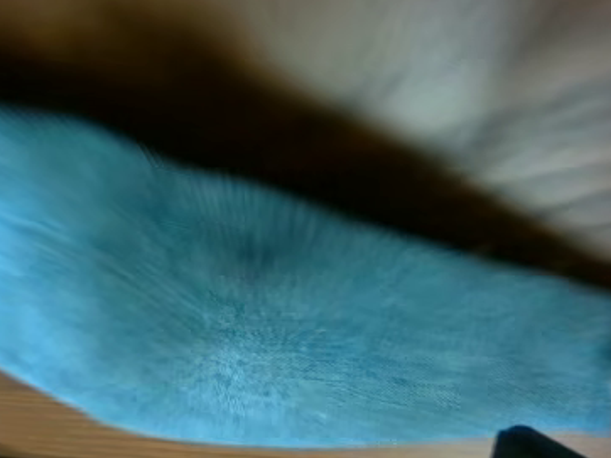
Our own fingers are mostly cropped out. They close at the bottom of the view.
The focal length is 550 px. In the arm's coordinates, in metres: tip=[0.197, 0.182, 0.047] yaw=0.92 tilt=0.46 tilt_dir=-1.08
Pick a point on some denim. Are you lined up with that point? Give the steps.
Denim: pixel (343, 298)
Spot straight below the gripper: (288, 228)
Offset right in the image ≈ 0.017 m
Offset up in the image ≈ -0.020 m
Image right, in the arm's axes = (cos(yaw), sin(yaw)) = (cos(0.92), sin(0.92)) = (0.606, 0.796)
Image up, in the arm's axes = (-sin(yaw), cos(yaw)) = (-0.796, 0.606)
Move = offset right × image right + offset up × image up = 0.017 × (0.606, 0.796) + (-0.020) × (-0.796, 0.606) = (0.026, 0.001) m
Goal = tip + move = (0.197, 0.182) + (0.026, 0.001) = (0.223, 0.183) m
Length of the move = √(0.026² + 0.001²) = 0.026 m
Lined up (within 0.02 m)? 0.026 ≥ 0.02, so no
